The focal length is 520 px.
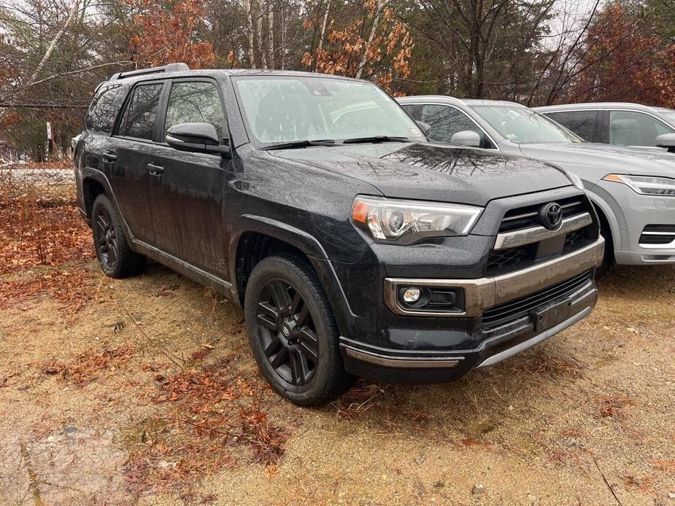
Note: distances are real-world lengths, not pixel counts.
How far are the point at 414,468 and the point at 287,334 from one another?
957mm

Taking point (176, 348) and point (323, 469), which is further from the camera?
point (176, 348)

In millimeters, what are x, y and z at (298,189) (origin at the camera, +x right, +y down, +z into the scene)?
(-200, -330, 2672)

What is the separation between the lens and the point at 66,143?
1316 cm

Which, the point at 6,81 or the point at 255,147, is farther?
the point at 6,81

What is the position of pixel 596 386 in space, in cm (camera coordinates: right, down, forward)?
(156, 80, 310)

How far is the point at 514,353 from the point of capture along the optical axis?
8.36 ft

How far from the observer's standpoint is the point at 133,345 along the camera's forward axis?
3.72 meters

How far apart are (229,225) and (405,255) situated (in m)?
1.28

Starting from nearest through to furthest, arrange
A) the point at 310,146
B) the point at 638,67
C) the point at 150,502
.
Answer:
1. the point at 150,502
2. the point at 310,146
3. the point at 638,67

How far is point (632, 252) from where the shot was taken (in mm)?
4383

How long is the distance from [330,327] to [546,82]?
36.5 ft

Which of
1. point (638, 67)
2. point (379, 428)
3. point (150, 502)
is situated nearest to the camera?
point (150, 502)

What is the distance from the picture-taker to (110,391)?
3.12 metres

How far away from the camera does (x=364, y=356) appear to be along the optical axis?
240 centimetres

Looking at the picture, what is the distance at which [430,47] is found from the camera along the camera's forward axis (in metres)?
13.4

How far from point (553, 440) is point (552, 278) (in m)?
0.81

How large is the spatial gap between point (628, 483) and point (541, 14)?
1117cm

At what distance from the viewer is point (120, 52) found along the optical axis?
10039 millimetres

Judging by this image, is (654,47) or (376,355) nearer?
(376,355)

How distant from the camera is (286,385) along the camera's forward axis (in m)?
2.93

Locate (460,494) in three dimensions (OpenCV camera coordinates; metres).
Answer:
(0.54, 1.05, 2.25)

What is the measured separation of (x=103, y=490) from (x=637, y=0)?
15.2 metres
